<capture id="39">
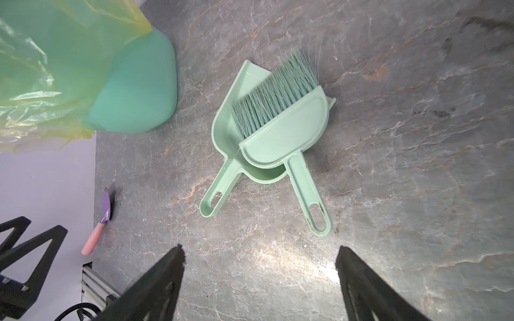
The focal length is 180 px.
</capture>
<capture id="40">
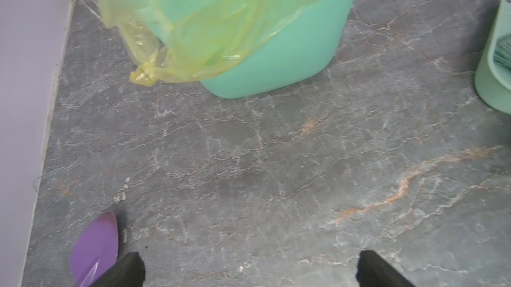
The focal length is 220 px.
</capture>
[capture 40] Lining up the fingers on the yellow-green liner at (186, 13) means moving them 2.6 centimeters left and 9.3 centimeters up.
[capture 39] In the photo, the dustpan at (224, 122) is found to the left of the gripper.
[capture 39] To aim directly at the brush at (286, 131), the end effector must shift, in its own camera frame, up.
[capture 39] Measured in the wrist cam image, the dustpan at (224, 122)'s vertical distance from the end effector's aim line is 0.3 centimeters up.
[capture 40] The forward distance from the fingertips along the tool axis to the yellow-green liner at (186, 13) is 5.5 centimeters.
